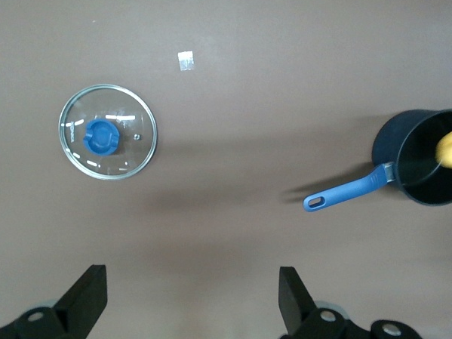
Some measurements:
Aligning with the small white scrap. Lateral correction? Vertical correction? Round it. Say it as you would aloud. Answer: Left by one inch / up by eight inches.
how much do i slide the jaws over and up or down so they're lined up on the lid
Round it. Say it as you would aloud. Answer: Left by six inches / up by three inches.
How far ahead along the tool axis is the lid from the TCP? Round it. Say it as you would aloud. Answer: Thirteen inches.
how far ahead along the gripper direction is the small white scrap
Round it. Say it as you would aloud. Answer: Fourteen inches.
